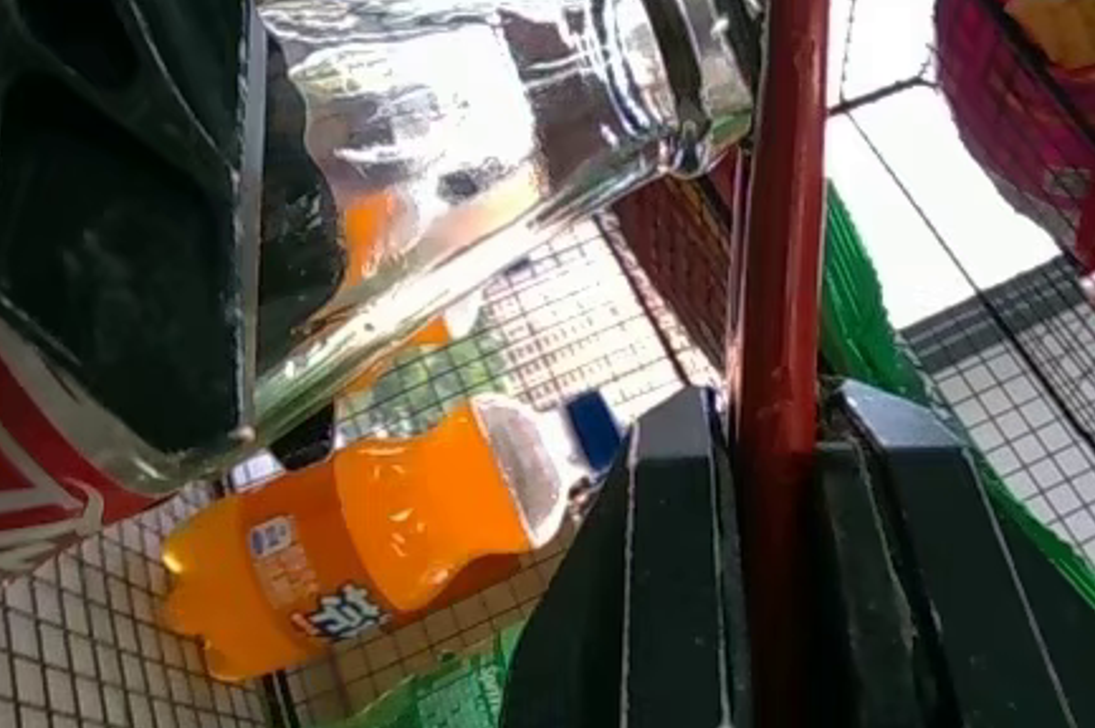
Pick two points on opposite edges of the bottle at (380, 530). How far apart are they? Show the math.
Physical size ≈ 13.5 cm
Endpoints: (166, 621), (552, 457)
Size in pixels = sqrt((552 - 166)^2 + (621 - 457)^2) = 419 px
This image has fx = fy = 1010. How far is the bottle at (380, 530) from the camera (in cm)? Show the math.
Depth = focal length * physical size / size in pixels = 1010 * 13.5 / 419 = 32.5 cm
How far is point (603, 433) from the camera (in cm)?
36.0
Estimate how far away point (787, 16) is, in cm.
9.7
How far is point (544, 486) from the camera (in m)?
0.346
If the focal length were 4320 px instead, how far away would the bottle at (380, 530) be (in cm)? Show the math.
Depth = focal length * physical size / size in pixels = 4320 * 13.5 / 419 = 139.2 cm
